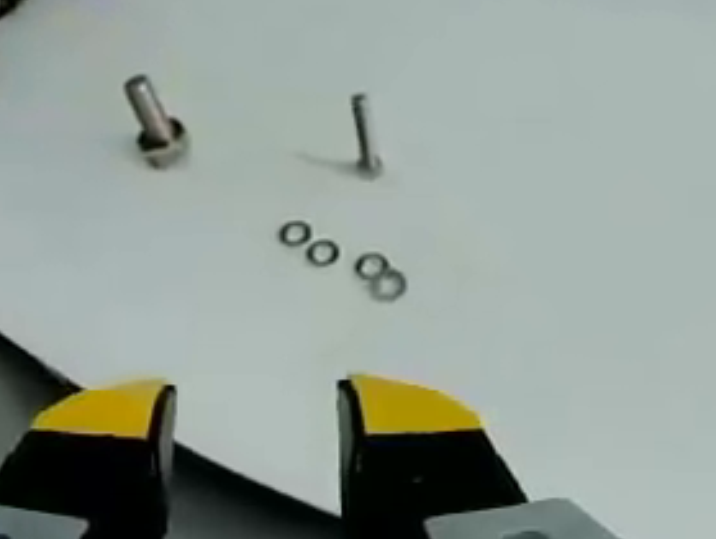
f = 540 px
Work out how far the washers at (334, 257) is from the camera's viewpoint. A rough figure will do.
31 cm
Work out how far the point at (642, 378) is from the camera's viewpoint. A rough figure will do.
25 cm
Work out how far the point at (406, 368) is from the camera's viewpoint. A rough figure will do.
28 cm
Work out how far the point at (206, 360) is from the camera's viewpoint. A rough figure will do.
29 cm
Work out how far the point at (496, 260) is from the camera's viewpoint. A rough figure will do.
30 cm
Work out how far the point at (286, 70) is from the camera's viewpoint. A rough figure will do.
41 cm
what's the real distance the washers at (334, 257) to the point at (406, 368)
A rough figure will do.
8 cm
